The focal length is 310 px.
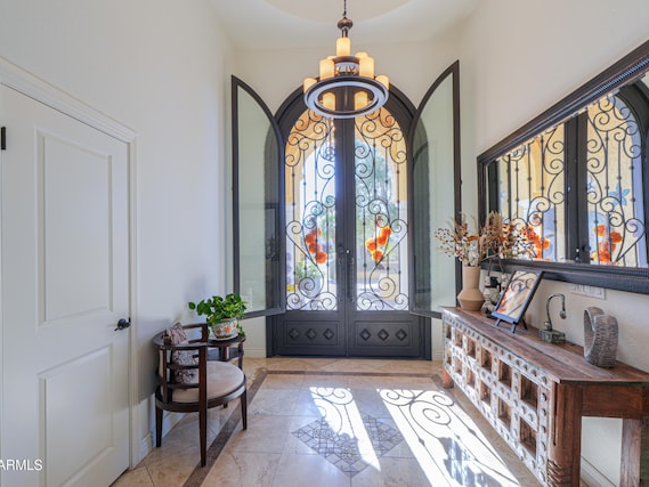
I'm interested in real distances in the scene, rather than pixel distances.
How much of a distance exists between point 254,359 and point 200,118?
2.80 meters

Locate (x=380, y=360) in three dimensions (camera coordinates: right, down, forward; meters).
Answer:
(0.68, 1.42, 3.72)

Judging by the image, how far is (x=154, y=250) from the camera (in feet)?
7.35

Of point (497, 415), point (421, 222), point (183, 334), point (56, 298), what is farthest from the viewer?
point (421, 222)

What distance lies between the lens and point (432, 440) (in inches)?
86.3

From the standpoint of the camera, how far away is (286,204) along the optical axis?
381 centimetres

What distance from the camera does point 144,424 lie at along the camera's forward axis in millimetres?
2097

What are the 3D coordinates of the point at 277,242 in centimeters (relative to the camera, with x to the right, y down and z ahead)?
(-56, -2, 367)

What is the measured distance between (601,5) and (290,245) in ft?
10.4

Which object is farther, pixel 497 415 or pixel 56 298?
pixel 497 415

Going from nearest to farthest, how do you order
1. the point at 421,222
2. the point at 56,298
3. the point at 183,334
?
the point at 56,298 < the point at 183,334 < the point at 421,222

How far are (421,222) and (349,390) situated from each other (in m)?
1.96

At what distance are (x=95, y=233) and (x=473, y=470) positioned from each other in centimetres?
268

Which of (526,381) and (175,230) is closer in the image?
(526,381)

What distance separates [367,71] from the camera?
2107 millimetres

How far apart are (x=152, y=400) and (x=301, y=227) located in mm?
2288

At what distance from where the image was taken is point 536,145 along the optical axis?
7.07 ft

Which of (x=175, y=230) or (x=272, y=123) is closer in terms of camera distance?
(x=175, y=230)

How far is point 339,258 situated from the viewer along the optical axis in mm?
3778

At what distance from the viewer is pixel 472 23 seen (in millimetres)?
3178

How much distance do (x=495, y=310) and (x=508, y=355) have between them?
59 centimetres

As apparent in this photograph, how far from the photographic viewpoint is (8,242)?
129 centimetres

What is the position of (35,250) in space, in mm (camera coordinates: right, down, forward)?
(-1313, 30, 1407)
